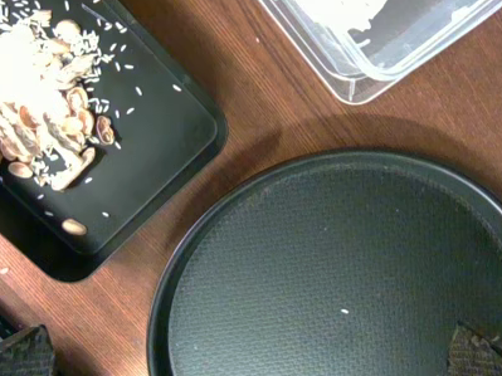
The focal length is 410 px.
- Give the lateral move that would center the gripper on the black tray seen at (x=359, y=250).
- Right 3.7 in.
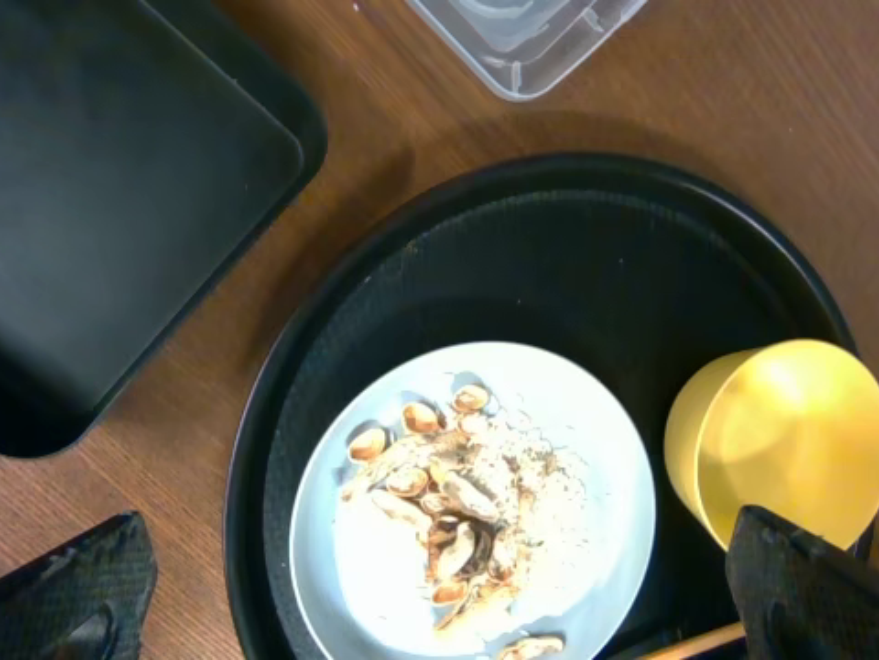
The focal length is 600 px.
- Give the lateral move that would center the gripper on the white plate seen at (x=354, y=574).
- Left 1.8 in.
